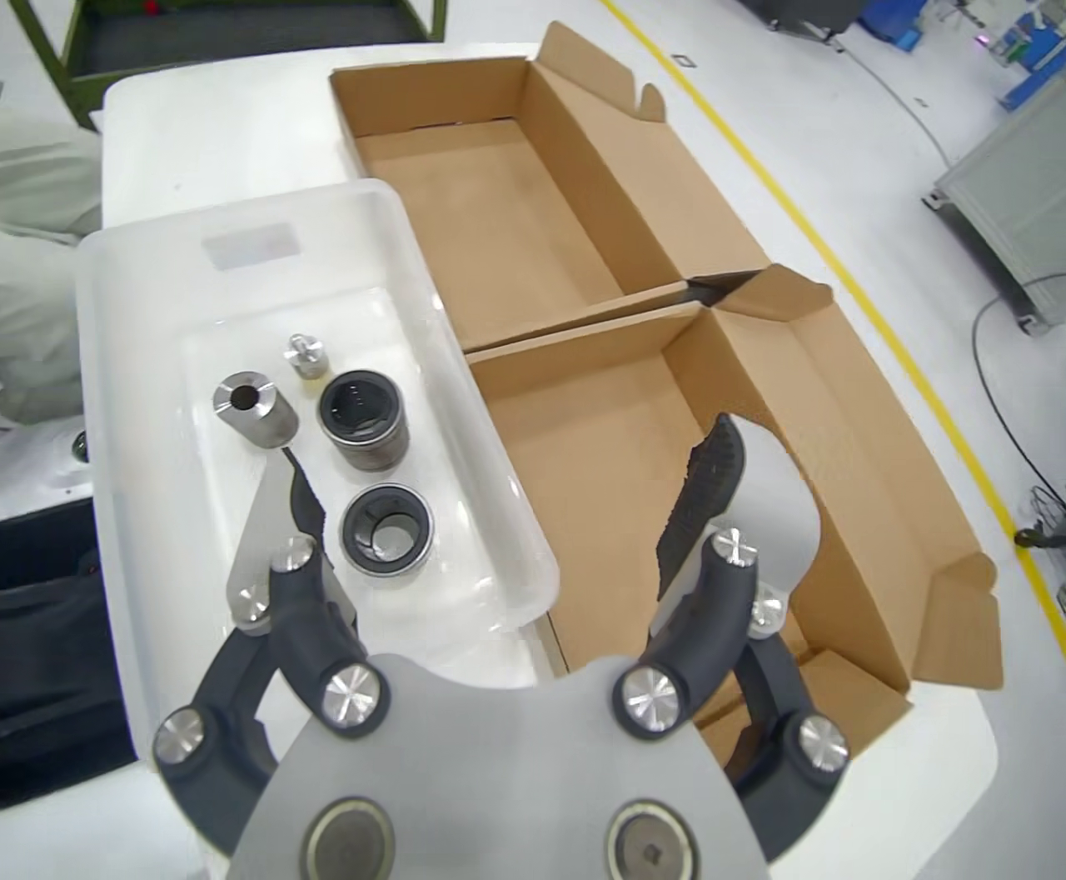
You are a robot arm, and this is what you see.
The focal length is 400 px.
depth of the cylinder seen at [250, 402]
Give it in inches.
About 10.5 in
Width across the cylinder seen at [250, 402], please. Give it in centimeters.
About 3.9 cm
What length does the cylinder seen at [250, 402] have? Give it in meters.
About 0.059 m
